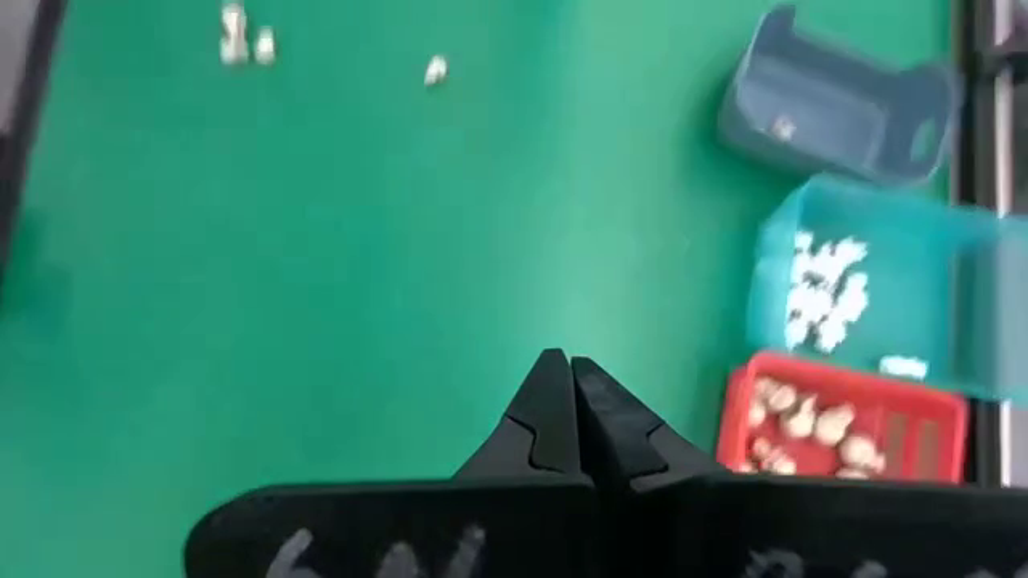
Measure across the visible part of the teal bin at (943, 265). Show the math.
Actual size: about 12.5 cm
Edges: (884, 355), (920, 196)
Apparent size = sqrt((920 - 884)^2 + (355 - 196)^2) = 163 px
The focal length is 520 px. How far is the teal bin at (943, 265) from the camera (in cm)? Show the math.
Depth = focal length * actual size / apparent size = 520 * 12.5 / 163 = 39.9 cm
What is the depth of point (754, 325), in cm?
39.7
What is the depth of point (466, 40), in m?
0.420
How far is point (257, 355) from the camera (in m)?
0.377
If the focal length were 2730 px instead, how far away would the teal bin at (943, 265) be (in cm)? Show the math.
Depth = focal length * actual size / apparent size = 2730 * 12.5 / 163 = 209.4 cm
